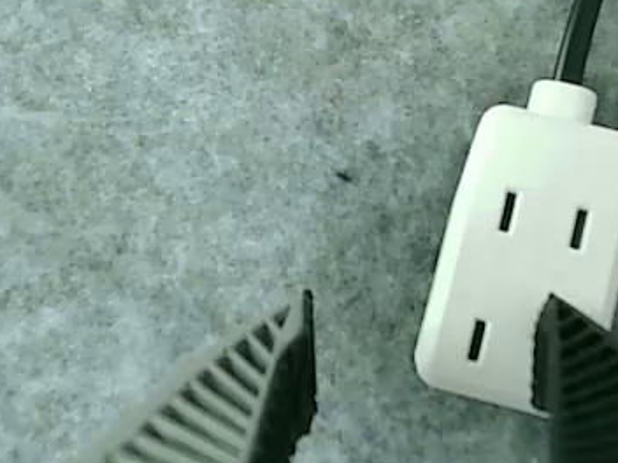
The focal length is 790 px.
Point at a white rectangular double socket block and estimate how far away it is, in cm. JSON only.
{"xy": [543, 211], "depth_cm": 13.0}
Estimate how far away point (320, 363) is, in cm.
15.1
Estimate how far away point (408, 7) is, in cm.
15.8
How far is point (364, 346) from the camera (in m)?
0.150
